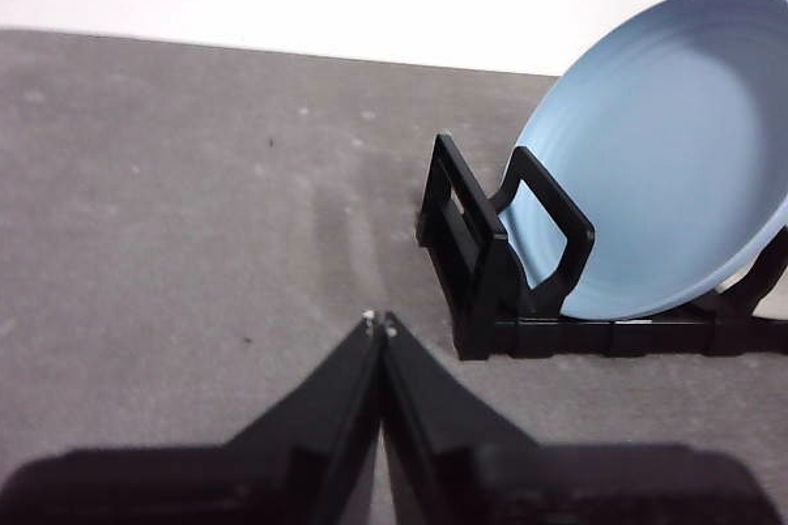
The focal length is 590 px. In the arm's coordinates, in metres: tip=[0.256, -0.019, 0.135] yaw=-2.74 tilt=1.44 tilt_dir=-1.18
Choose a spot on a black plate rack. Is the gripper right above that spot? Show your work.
Black plate rack: at (495, 264)
Spot straight below the gripper: below the image
Offset right in the image ~ 0.065 m
Offset up in the image ~ 0.136 m
Image right, in the arm's axes = (cos(yaw), sin(yaw)) = (cos(-2.74), sin(-2.74)) = (-0.920, -0.391)
Image up, in the arm's axes = (-sin(yaw), cos(yaw)) = (0.391, -0.920)
Move = offset right * image right + offset up * image up = 0.065 * (-0.920, -0.391) + 0.136 * (0.391, -0.920) = (-0.007, -0.151) m
Goal = tip + move = (0.256, -0.019) + (-0.007, -0.151) = (0.249, -0.170) m
Distance to move = sqrt((-0.007)**2 + (-0.151)**2) = 0.151 m
Lined up (within 0.02 m)? 0.151 >= 0.02, so no
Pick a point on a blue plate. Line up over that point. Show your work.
Blue plate: at (663, 153)
Spot straight below the gripper: below the image
Offset right in the image ~ 0.169 m
Offset up in the image ~ 0.216 m
Image right, in the arm's axes = (cos(yaw), sin(yaw)) = (cos(-2.74), sin(-2.74)) = (-0.920, -0.391)
Image up, in the arm's axes = (-sin(yaw), cos(yaw)) = (0.391, -0.920)
Move = offset right * image right + offset up * image up = 0.169 * (-0.920, -0.391) + 0.216 * (0.391, -0.920) = (-0.071, -0.265) m
Goal = tip + move = (0.256, -0.019) + (-0.071, -0.265) = (0.185, -0.284) m
Distance to move = sqrt((-0.071)**2 + (-0.265)**2) = 0.274 m
Lined up before moving (within 0.02 m)? 0.274 >= 0.02, so no
